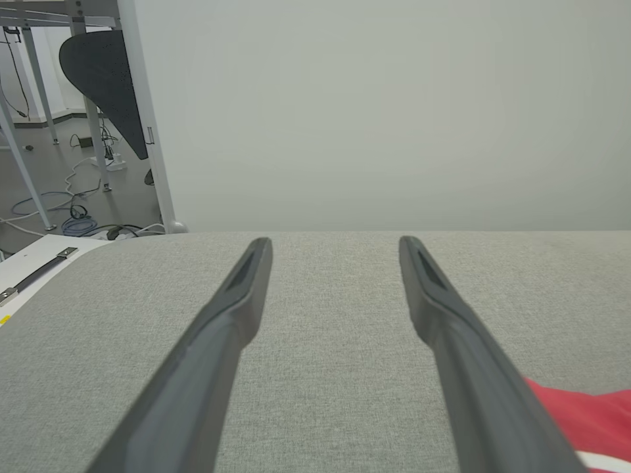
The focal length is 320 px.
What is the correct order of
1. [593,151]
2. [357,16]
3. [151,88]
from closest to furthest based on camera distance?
[357,16]
[151,88]
[593,151]

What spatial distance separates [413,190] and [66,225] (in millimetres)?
1273

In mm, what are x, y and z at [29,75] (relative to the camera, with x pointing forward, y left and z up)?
(2081, 1949, 1092)

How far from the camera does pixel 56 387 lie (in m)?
0.264

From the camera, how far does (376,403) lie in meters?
0.251

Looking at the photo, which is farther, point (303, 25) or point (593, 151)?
point (593, 151)

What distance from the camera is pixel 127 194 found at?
1473mm

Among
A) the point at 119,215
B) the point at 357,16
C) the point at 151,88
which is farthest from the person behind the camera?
the point at 119,215

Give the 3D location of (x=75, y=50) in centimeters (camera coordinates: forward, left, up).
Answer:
(104.7, 81.6, 63.2)

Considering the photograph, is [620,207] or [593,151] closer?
[593,151]

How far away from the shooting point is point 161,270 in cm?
40.0

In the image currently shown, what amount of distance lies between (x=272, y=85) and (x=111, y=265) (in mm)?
410

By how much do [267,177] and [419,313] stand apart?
2.092 ft

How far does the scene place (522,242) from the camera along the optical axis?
477 mm

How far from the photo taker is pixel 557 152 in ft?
2.190

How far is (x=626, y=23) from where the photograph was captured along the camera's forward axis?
0.536 metres

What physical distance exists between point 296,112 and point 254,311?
0.595m

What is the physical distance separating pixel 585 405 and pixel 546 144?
0.600 metres

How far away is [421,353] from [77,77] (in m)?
1.376

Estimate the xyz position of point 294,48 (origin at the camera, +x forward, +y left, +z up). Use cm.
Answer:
(55.9, 3.8, 33.6)

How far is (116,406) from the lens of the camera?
249mm

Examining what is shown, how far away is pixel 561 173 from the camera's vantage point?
2.278ft

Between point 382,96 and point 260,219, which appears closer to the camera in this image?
point 382,96
